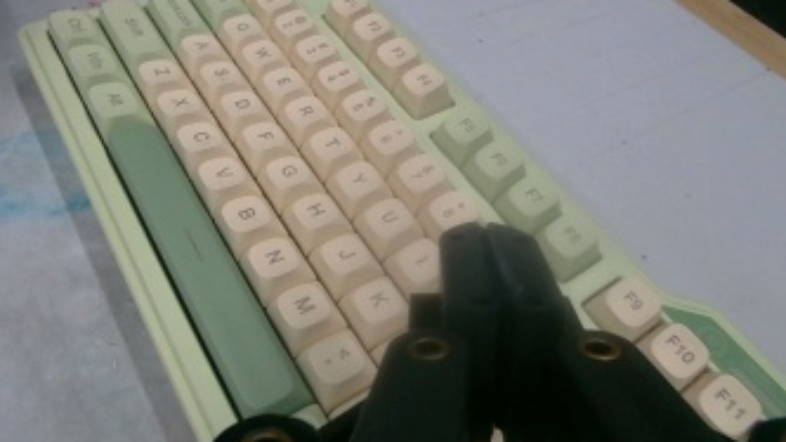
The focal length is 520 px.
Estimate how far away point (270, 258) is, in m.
0.154
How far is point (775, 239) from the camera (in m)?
0.241
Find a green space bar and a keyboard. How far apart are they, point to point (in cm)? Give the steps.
Green space bar: at (263, 381), depth ≈ 13.4 cm
Keyboard: at (284, 145), depth ≈ 18.0 cm
Gap in the image plane ≈ 7.2 cm
Depth gap = 18.0 - 13.4 = 4.6 cm
Straight-line distance = √(gap in the image plane² + depth gap²) = √(7.2² + 4.6²) = 8.5 cm
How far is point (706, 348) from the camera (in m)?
0.160
